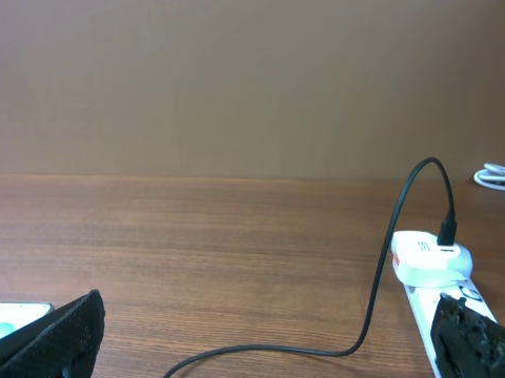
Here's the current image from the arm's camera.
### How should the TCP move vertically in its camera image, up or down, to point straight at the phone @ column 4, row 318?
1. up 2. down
2

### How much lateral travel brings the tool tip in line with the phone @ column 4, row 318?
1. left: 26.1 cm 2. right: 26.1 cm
1

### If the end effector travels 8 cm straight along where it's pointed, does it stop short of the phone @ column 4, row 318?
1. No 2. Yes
2

